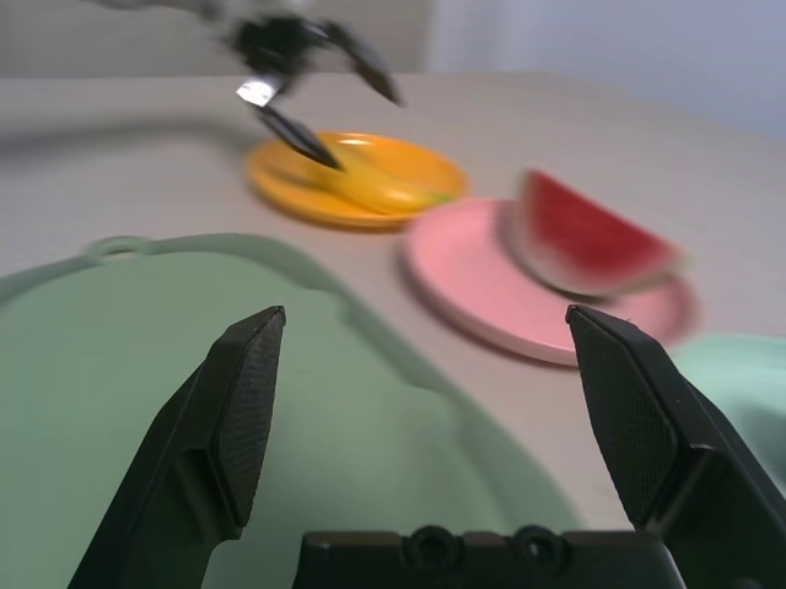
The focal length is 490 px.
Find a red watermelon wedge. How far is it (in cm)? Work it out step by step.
Position in the image: (580, 248)
Edge pixels: (564, 290), (608, 211)
Span in the image = √((608 - 564)² + (290 - 211)²) = 90 px
Actual span ≈ 6.2 cm
Depth = focal length × actual span / span in the image = 490 × 6.2 / 90 = 33.8 cm
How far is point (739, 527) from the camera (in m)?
0.07
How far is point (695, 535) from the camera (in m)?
0.08
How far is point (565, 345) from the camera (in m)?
0.27
